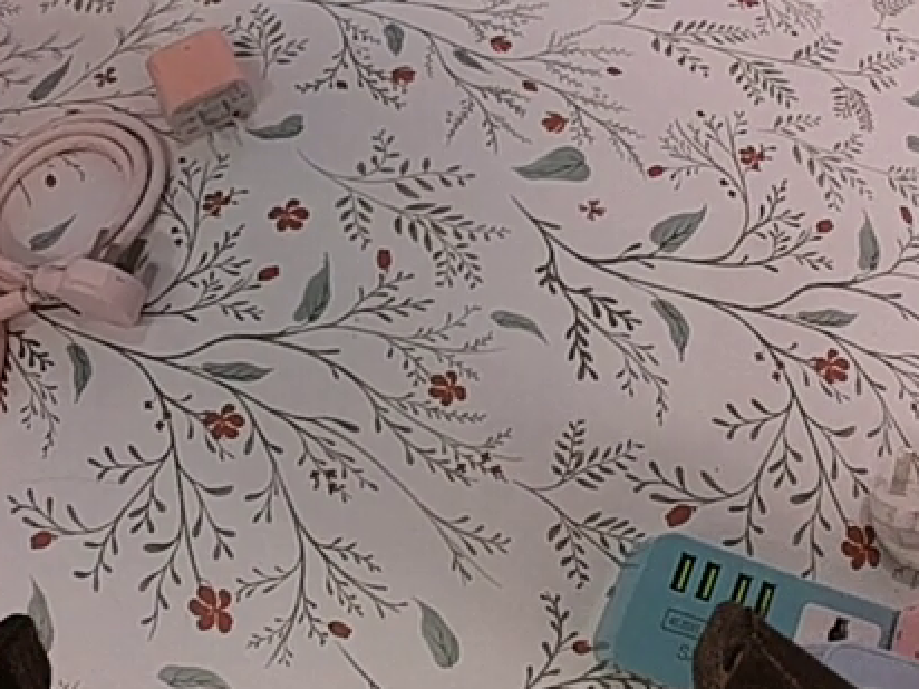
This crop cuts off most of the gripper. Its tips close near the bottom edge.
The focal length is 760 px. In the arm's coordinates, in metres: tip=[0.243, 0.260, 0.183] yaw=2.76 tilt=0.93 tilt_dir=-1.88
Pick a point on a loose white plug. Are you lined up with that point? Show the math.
Loose white plug: pixel (906, 520)
Going straight down, the gripper lands at: (425, 654)
Error right in the picture ≈ 0.179 m
Error up in the picture ≈ 0.022 m
Picture right, in the arm's axes = (cos(yaw), sin(yaw)) = (cos(2.76), sin(2.76)) = (-0.928, 0.372)
Picture up, in the arm's axes = (-sin(yaw), cos(yaw)) = (-0.372, -0.928)
Move = error right * picture right + error up * picture up = 0.179 * (-0.928, 0.372) + 0.022 * (-0.372, -0.928) = (-0.174, 0.046) m
New position = tip + move = (0.243, 0.260) + (-0.174, 0.046) = (0.069, 0.306) m
Length of the move = sqrt((-0.174)^2 + 0.046^2) = 0.180 m
Lined up (within 0.02 m)? 0.180 >= 0.02, so no
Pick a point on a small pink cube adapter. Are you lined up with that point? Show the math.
Small pink cube adapter: pixel (199, 81)
Going straight down, the gripper lands at: (425, 654)
Error right in the picture ≈ -0.089 m
Error up in the picture ≈ 0.246 m
Picture right, in the arm's axes = (cos(yaw), sin(yaw)) = (cos(2.76), sin(2.76)) = (-0.928, 0.372)
Picture up, in the arm's axes = (-sin(yaw), cos(yaw)) = (-0.372, -0.928)
Move = error right * picture right + error up * picture up = -0.089 * (-0.928, 0.372) + 0.246 * (-0.372, -0.928) = (-0.009, -0.261) m
New position = tip + move = (0.243, 0.260) + (-0.009, -0.261) = (0.234, -0.001) m
Length of the move = sqrt((-0.009)^2 + (-0.261)^2) = 0.261 m
Lined up (within 0.02 m)? 0.261 >= 0.02, so no
